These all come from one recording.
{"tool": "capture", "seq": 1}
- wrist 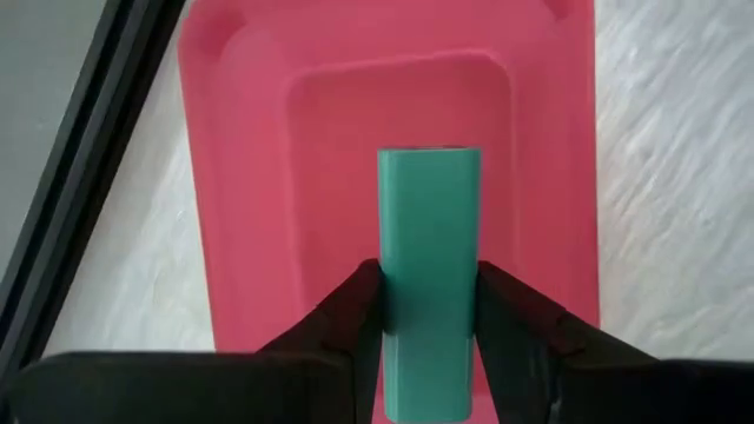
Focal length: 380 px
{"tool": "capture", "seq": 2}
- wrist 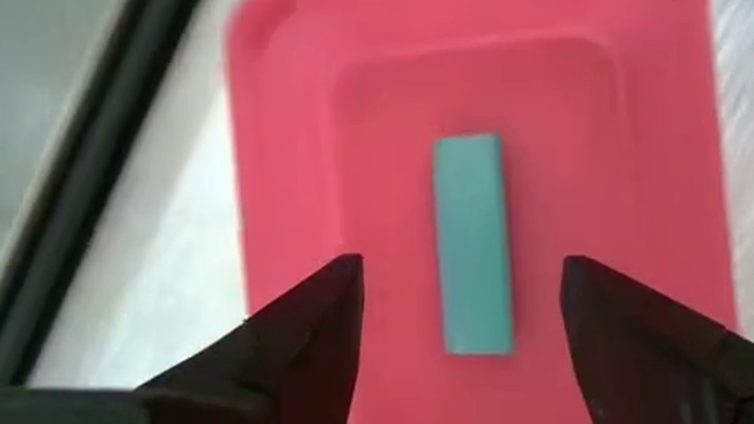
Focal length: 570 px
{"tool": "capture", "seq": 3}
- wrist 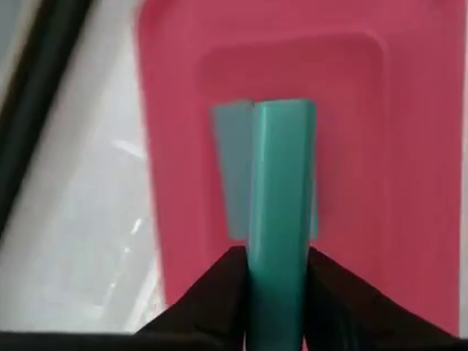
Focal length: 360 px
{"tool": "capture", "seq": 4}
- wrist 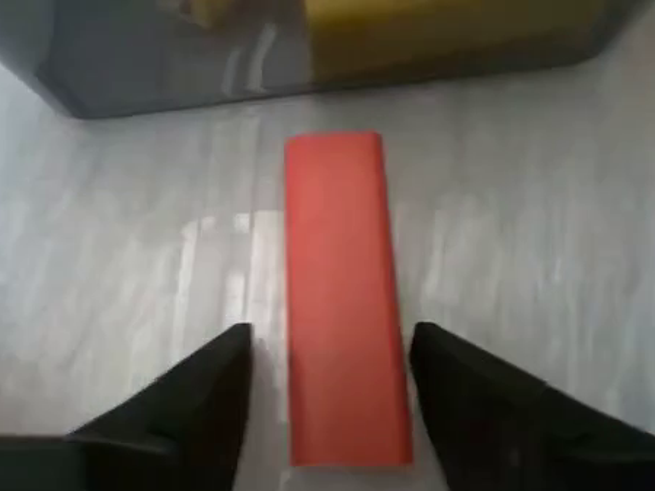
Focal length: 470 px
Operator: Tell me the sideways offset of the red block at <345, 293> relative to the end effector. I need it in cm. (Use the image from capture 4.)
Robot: 0.4 cm right
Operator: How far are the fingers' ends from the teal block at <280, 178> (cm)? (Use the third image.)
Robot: 3.6 cm
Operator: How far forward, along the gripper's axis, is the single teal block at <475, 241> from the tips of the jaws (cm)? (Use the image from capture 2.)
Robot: 8.1 cm
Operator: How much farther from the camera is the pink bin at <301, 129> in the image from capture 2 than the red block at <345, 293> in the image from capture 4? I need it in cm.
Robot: 11.5 cm
